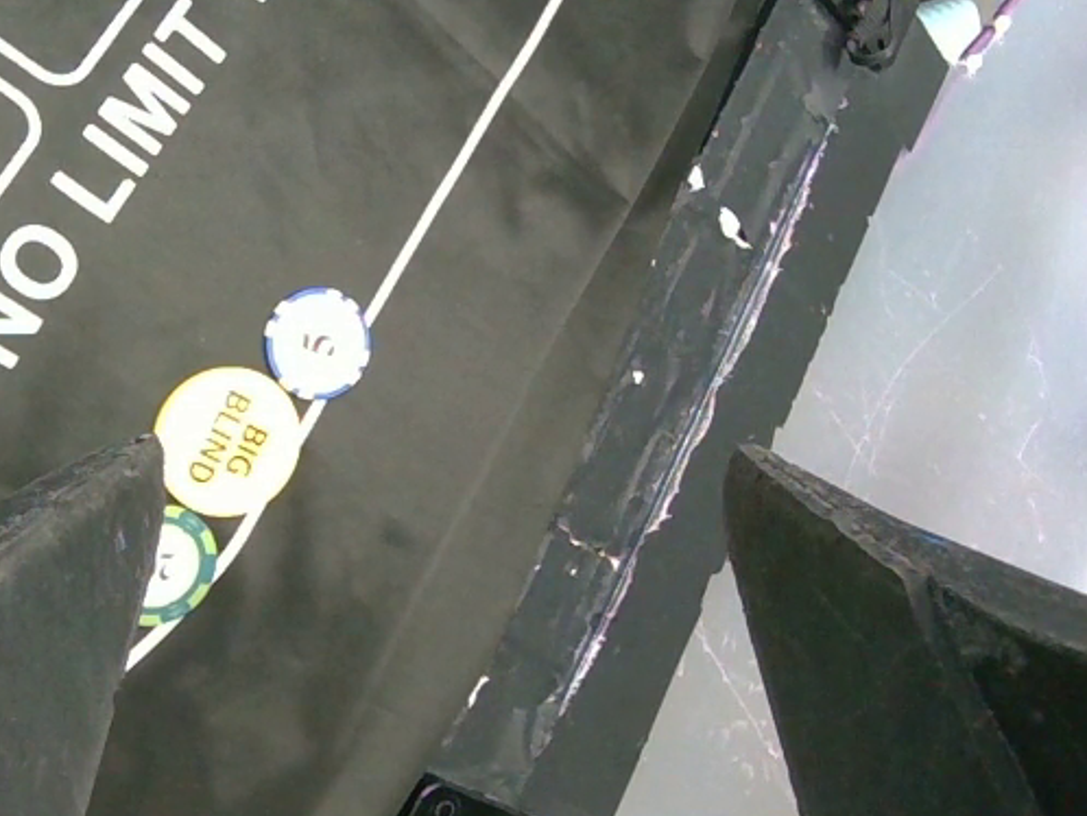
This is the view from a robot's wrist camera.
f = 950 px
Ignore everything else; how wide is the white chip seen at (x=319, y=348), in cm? 3.8 centimetres.
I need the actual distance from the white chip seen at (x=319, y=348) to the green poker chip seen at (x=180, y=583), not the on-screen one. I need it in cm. 9.3 centimetres.
